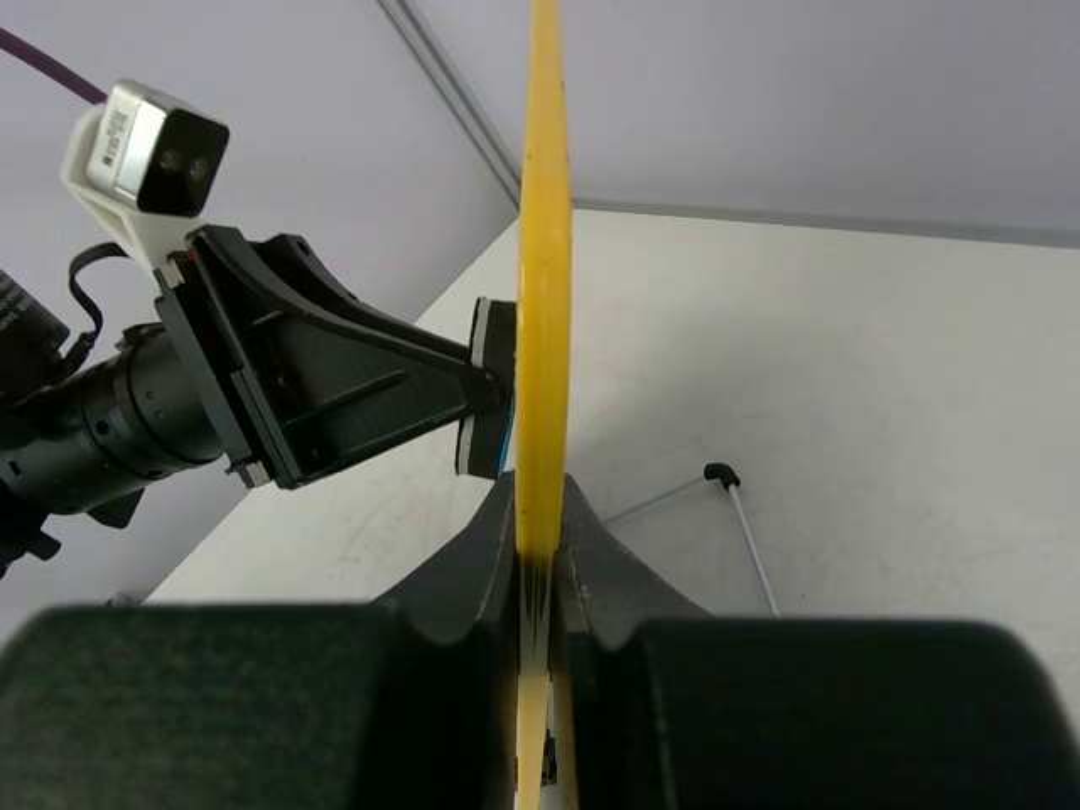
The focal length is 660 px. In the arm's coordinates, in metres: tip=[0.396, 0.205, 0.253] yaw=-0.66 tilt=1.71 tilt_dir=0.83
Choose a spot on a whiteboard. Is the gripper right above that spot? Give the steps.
Whiteboard: at (544, 253)
Spot straight below the gripper: (816, 805)
Gap right in the picture ≈ 0.041 m (as if seen from straight overhead; perspective puts the point's pixel left of the landing spot)
Gap up in the picture ≈ -0.035 m (as if seen from straight overhead; perspective puts the point's pixel above the landing spot)
Picture right, in the arm's axes = (cos(yaw), sin(yaw)) = (cos(-0.66), sin(-0.66)) = (0.790, -0.613)
Picture up, in the arm's axes = (-sin(yaw), cos(yaw)) = (0.613, 0.790)
Move = gap right × picture right + gap up × picture up = 0.041 × (0.790, -0.613) + (-0.035) × (0.613, 0.790) = (0.011, -0.053) m
Target = tip + move = (0.396, 0.205) + (0.011, -0.053) = (0.407, 0.152) m
Length of the move = √(0.011² + (-0.053)²) = 0.054 m
Lined up (within 0.02 m)? 0.054 ≥ 0.02, so no
